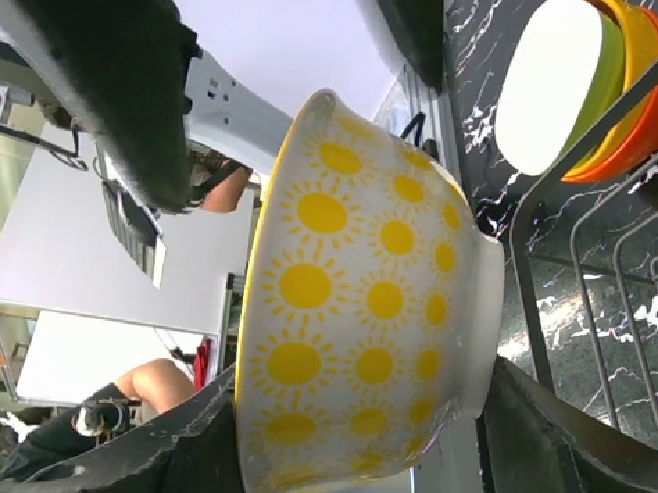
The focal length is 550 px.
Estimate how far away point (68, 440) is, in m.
1.015
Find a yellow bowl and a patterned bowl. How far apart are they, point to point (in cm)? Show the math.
Yellow bowl: pixel (640, 31), depth: about 30.2 cm
Patterned bowl: pixel (374, 290), depth: about 11.3 cm
Gap in the image plane: about 20.8 cm
Depth gap = 30.2 - 11.3 = 18.9 cm
Total distance = sqrt(gap in the image plane^2 + depth gap^2) = sqrt(20.8^2 + 18.9^2) = 28.1 cm
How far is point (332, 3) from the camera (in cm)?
75.3
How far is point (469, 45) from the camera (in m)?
0.656
